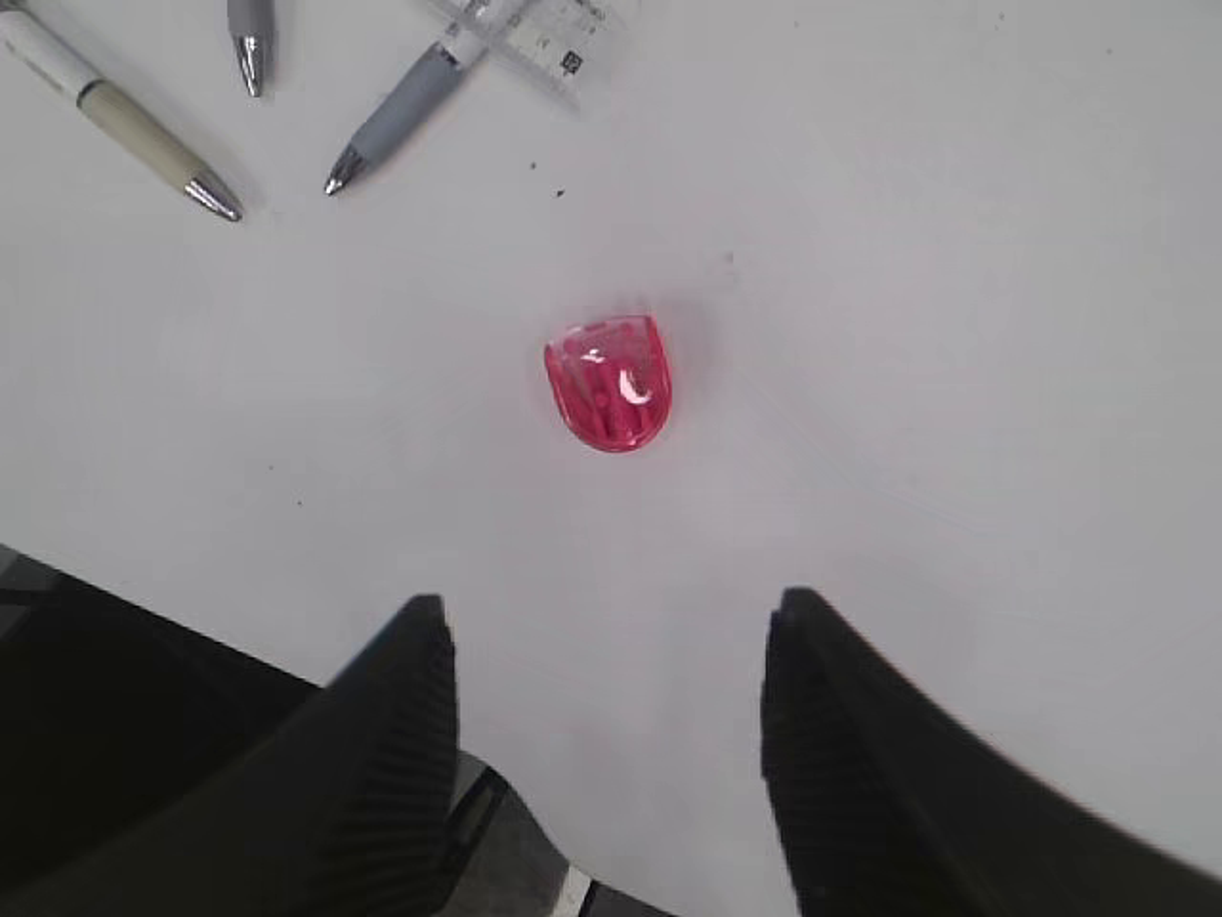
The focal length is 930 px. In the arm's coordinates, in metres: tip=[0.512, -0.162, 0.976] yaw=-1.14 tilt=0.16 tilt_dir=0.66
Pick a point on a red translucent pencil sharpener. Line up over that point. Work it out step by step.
Red translucent pencil sharpener: pixel (608, 371)
Going straight down, the gripper lands at: (615, 356)
Gap right in the image: about -0.002 m
Gap up in the image: about -0.005 m
Image right, in the arm's axes = (cos(yaw), sin(yaw)) = (cos(-1.14), sin(-1.14)) = (0.418, -0.909)
Image up, in the arm's axes = (-sin(yaw), cos(yaw)) = (0.909, 0.418)
Move = gap right * image right + gap up * image up = -0.002 * (0.418, -0.909) + (-0.005) * (0.909, 0.418) = (-0.005, 0.000) m
Goal = tip + move = (0.512, -0.162) + (-0.005, 0.000) = (0.507, -0.162) m
Length of the move = sqrt((-0.005)^2 + 0.000^2) = 0.005 m
Lined up to begin with (within 0.02 m)? 0.005 < 0.02, so yes
